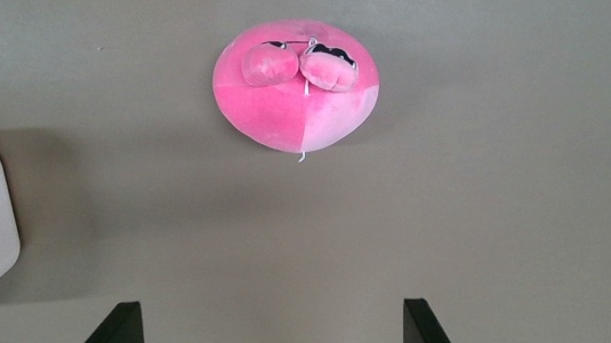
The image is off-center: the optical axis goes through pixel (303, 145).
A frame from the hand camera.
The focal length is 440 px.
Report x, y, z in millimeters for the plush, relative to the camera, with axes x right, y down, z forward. (-7, -60, 430)
